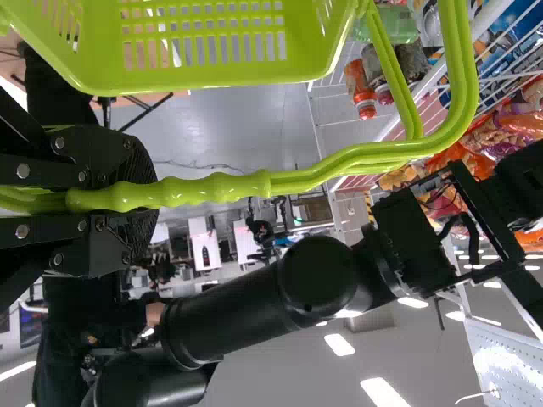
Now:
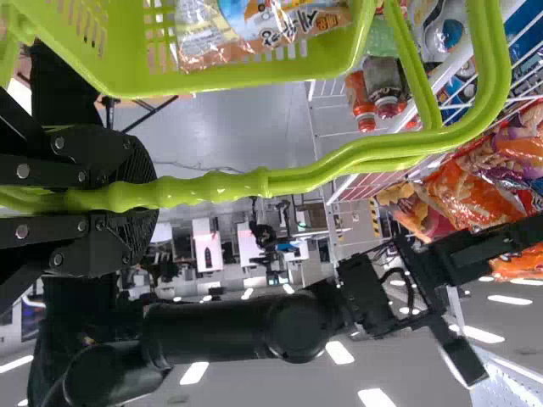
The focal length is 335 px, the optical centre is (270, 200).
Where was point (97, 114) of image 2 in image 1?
[92, 114]
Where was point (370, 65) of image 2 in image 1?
[369, 54]
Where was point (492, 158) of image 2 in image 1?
[496, 134]
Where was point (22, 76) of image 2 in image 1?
[16, 78]
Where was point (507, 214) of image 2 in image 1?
hidden
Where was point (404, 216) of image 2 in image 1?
hidden
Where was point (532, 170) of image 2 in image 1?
hidden
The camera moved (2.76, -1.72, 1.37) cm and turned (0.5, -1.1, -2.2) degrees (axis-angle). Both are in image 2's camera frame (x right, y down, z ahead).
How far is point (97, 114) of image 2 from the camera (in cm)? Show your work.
In image 1: (92, 114)
Lens distortion: small
With the camera's turn undone = (92, 114) rotated by (-0.5, 1.1, 2.2) degrees = (104, 111)
Disparity in x = 104 − 97 = 7 px, too small to triangulate
Depth ≈ 141.0 cm
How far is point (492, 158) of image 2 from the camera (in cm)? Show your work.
In image 1: (496, 134)
Lens distortion: small
With the camera's turn undone = (496, 134) rotated by (-0.5, 1.1, 2.2) degrees = (507, 145)
Disparity in x = 507 − 492 = 15 px
Pixels from centre = 507 − 270 = 237 px
Depth = (focal length × move right − pixels from centre × move ahead) / disparity = (335 × 2.76 − 237 × 1.37) / 15 = (924.6 − 324.69) / 15 = 599.91 / 15 = 40.0 cm
